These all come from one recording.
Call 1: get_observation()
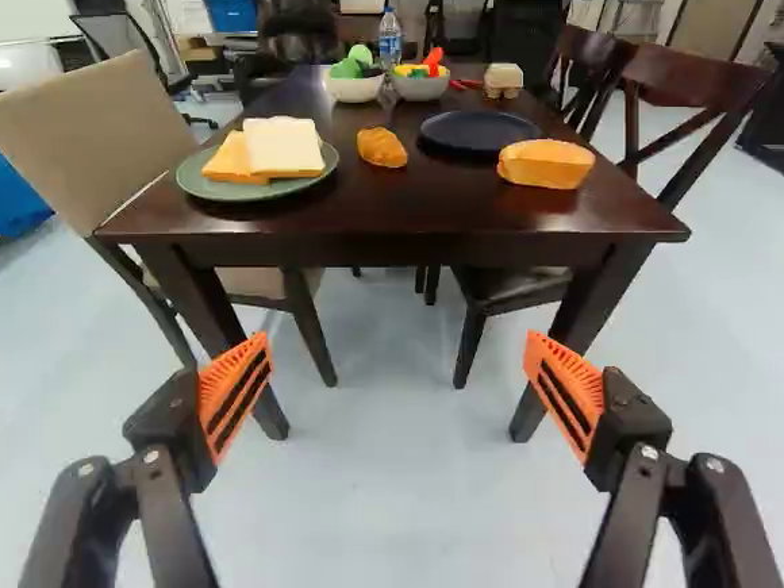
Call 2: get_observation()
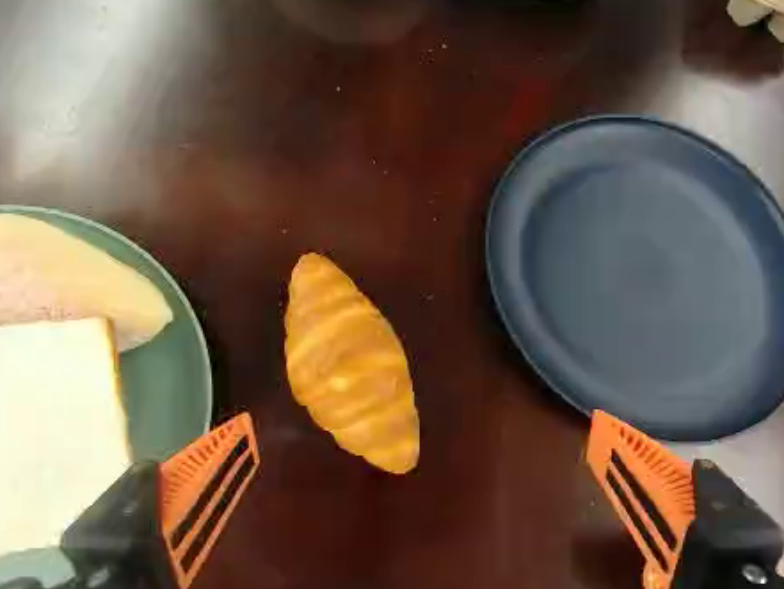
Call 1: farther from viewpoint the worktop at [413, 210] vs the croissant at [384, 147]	The croissant.
